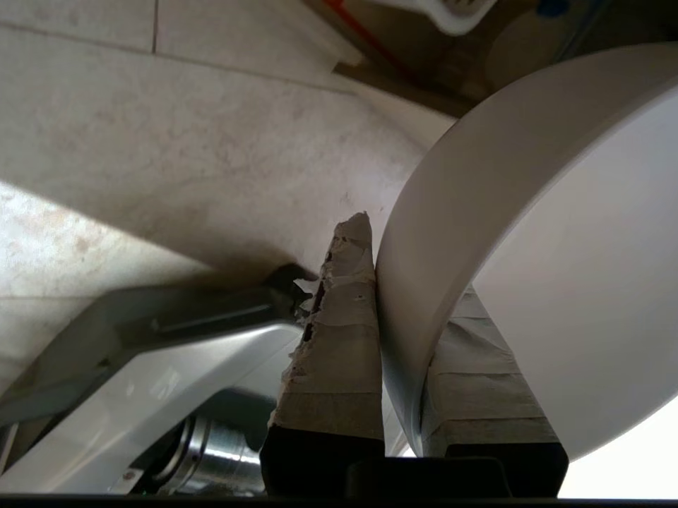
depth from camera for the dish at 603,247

roughly 13.5 centimetres

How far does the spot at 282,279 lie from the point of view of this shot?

roughly 68.0 centimetres

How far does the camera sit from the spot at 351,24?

roughly 54.3 centimetres

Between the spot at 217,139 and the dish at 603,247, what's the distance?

roughly 55.6 centimetres

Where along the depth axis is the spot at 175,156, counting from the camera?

roughly 60.5 centimetres

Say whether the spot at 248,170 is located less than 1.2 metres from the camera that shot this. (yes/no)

yes

